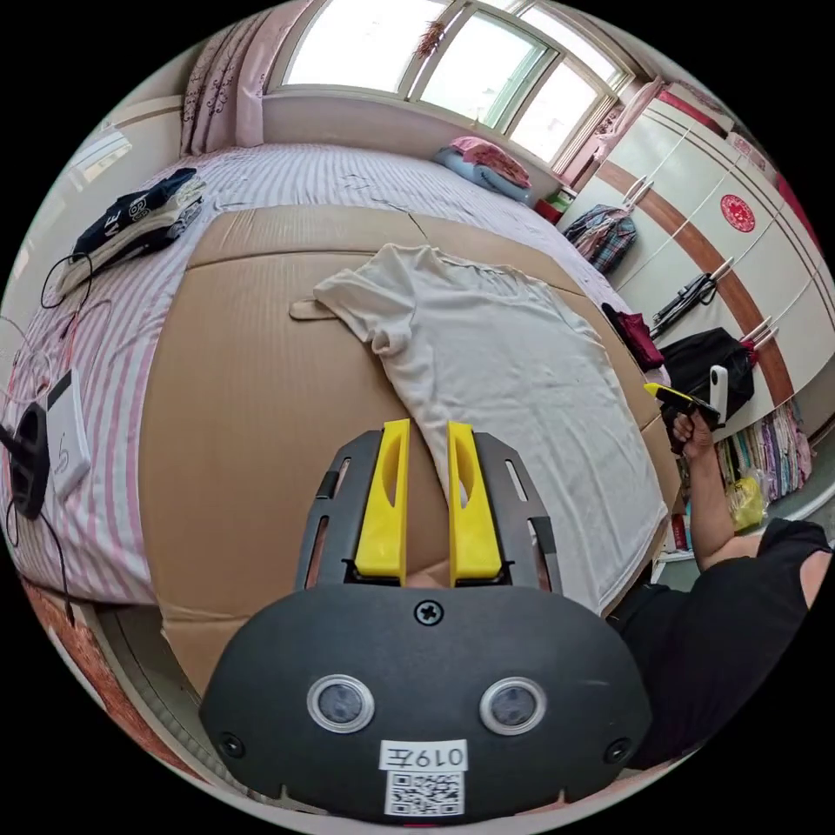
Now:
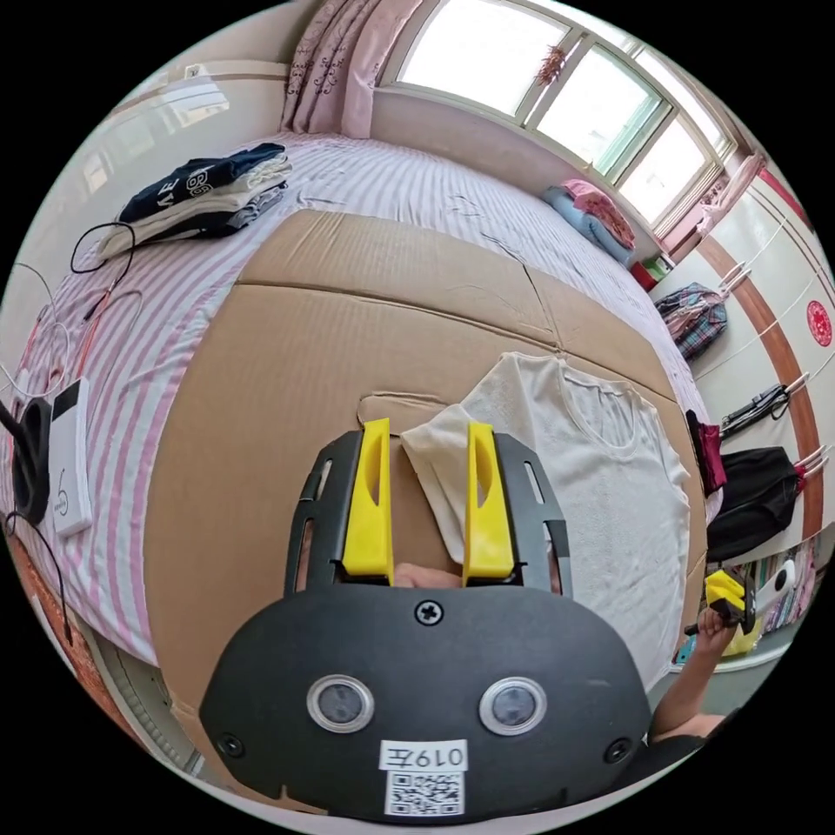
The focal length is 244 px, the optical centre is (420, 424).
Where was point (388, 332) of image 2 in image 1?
[303, 269]
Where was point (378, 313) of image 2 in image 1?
[294, 260]
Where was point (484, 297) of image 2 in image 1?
[374, 237]
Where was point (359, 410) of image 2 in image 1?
[290, 311]
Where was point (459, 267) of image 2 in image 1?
[352, 223]
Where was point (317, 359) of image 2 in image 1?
[256, 293]
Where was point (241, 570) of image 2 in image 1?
[217, 427]
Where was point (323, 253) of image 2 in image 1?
[246, 236]
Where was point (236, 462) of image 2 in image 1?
[209, 360]
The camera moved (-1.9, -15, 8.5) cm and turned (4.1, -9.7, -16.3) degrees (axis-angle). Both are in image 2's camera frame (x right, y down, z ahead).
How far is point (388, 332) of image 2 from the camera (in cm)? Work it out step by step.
In image 1: (303, 269)
Lens distortion: too large to triangulate
Estimated depth ~ 27.2 cm
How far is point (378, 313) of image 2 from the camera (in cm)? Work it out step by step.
In image 1: (294, 260)
Lens distortion: too large to triangulate
Estimated depth ~ 28.0 cm
